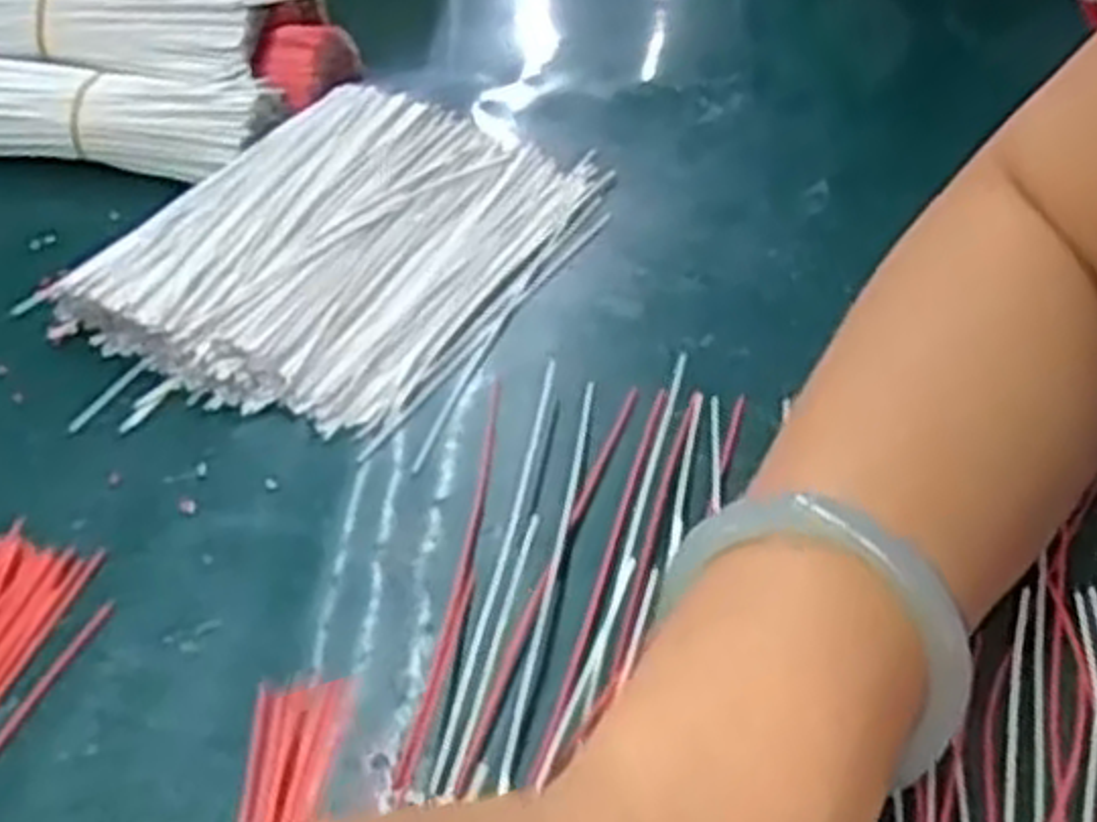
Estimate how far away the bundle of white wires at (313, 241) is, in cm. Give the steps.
Opposite edges: (70, 429), (505, 134)
True span ≈ 17.8 cm
Span in pixels = √((505 − 70)² + (429 − 134)²) = 526 px
Focal length ≈ 1380 px
Distance = focal length × true span / span in pixels = 1380 × 17.8 / 526 = 46.7 cm
